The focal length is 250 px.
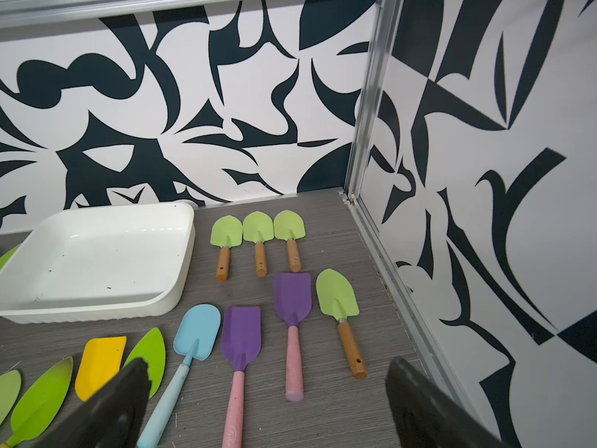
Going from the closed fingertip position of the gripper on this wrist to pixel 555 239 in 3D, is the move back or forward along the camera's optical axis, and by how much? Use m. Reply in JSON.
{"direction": "forward", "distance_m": 0.197}

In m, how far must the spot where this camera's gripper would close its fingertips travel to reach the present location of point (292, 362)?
0.32

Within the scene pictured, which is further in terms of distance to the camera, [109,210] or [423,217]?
[109,210]

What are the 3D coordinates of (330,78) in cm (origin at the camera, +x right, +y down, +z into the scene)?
(6.4, -28.7, 54.2)

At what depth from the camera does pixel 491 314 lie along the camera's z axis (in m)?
0.37

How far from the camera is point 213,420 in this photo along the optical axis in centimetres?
34.7

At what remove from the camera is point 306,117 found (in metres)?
0.59

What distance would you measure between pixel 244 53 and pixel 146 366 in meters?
0.53

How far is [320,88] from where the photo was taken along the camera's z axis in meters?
0.55

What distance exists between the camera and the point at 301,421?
1.156 ft

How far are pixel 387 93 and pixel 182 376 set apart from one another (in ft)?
2.00

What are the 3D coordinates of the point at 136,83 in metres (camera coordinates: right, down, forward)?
(-0.325, -0.262, 0.469)

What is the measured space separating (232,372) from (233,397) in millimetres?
42

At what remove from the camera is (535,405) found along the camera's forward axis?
1.085 ft

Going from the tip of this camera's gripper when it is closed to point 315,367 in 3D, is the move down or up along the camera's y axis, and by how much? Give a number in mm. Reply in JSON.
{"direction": "down", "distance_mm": 160}

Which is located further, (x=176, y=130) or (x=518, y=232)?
(x=176, y=130)

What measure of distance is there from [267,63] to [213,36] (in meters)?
0.11

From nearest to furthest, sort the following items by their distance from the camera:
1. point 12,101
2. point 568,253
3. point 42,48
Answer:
point 568,253
point 42,48
point 12,101

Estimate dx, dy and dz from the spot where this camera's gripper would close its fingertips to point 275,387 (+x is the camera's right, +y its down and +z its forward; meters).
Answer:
(-0.028, 0.181, 0.285)

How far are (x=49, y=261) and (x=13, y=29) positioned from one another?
0.40m

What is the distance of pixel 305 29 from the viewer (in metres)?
0.47

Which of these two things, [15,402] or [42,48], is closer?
[15,402]

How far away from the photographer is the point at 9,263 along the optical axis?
0.43m

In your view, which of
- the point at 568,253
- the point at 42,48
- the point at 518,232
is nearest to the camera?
the point at 568,253

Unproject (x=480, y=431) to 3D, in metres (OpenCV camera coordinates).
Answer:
(0.045, 0.048, 0.067)

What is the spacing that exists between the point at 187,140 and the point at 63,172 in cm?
31.4

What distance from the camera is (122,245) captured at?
0.54 m
